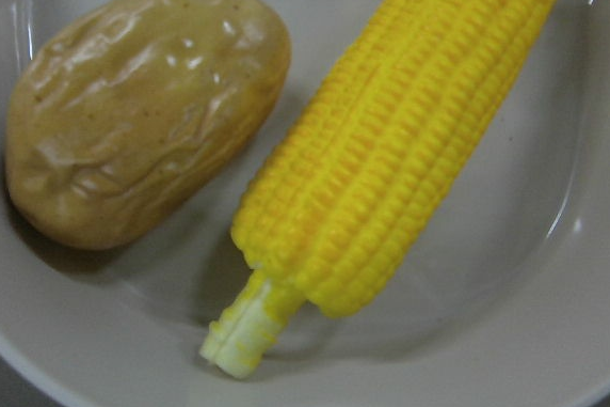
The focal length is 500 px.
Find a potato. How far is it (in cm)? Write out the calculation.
Location: (131, 109)
Opposite edges: (71, 25), (207, 180)
Size in pixels = sqrt((207 - 71)^2 + (180 - 25)^2) = 206 px
Real size: about 5.7 cm
Depth = focal length * real size / size in pixels = 500 * 5.7 / 206 = 13.8 cm
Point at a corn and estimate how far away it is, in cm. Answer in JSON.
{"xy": [339, 201], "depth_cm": 13.5}
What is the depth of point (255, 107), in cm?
14.4
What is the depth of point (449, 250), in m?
0.170
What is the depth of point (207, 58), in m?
0.137
